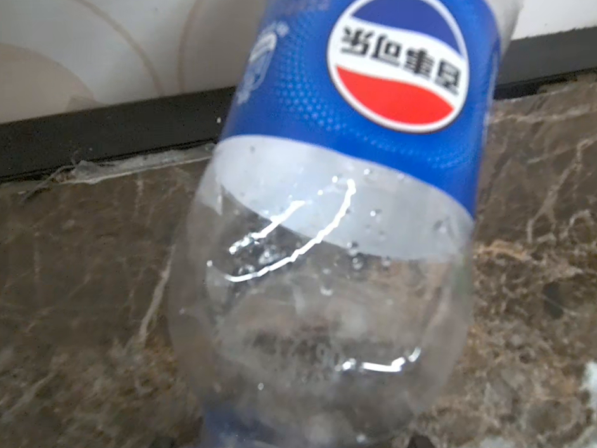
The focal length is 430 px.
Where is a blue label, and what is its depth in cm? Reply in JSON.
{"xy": [374, 56], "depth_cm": 7.5}
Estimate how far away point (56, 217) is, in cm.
11.9
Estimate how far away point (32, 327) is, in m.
0.108
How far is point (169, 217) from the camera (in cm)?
12.1
